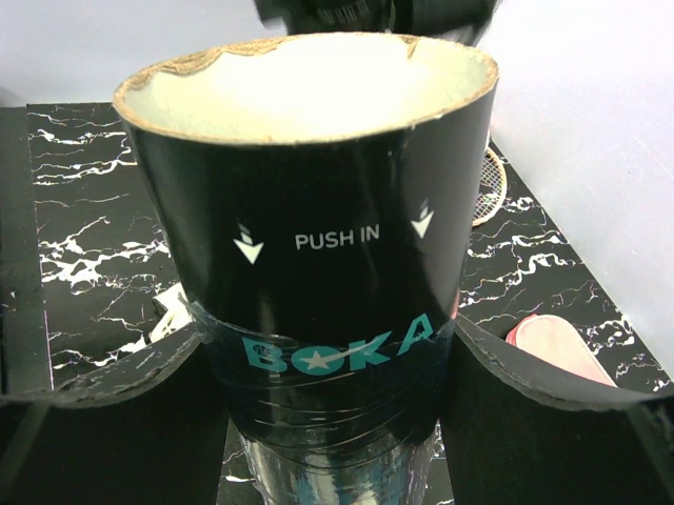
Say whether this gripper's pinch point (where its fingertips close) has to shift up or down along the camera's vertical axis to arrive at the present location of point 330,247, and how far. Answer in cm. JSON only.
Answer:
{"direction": "up", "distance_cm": 2.1}

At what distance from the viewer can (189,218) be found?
0.063m

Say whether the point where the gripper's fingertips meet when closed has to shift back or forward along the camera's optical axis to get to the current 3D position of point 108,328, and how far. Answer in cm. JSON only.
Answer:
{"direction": "forward", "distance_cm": 24.1}

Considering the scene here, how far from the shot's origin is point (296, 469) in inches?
3.94

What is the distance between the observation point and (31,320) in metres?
0.379

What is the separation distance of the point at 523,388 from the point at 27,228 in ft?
1.653

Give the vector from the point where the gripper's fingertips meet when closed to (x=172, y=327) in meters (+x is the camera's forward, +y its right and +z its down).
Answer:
(0.214, -0.148, 0.043)

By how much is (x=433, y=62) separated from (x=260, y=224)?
5.2 cm

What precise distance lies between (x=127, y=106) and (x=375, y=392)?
0.230ft

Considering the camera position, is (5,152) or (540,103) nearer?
(5,152)

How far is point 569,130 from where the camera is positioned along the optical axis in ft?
2.042

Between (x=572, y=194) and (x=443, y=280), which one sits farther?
(x=572, y=194)

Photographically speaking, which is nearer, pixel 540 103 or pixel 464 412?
pixel 464 412

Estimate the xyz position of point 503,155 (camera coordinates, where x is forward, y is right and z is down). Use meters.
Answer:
(0.739, 0.293, -0.184)

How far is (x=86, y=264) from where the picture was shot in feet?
1.367

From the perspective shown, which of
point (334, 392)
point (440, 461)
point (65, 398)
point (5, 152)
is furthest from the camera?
point (5, 152)

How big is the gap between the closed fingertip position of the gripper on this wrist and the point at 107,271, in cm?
35.9

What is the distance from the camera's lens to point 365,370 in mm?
81

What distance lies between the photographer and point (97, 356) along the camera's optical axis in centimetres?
37.4

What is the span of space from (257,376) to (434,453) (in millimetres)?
393

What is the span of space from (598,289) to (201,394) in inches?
26.45

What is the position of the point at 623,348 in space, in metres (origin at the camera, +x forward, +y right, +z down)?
(0.568, 0.394, 0.128)

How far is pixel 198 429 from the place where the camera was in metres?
0.096

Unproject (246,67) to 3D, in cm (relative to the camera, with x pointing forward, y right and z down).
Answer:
(9.2, -2.1, -4.2)

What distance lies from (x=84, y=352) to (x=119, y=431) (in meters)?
0.375

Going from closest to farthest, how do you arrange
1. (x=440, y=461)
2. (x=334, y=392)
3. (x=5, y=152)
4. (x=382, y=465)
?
(x=334, y=392) < (x=382, y=465) < (x=440, y=461) < (x=5, y=152)

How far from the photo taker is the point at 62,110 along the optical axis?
513 millimetres
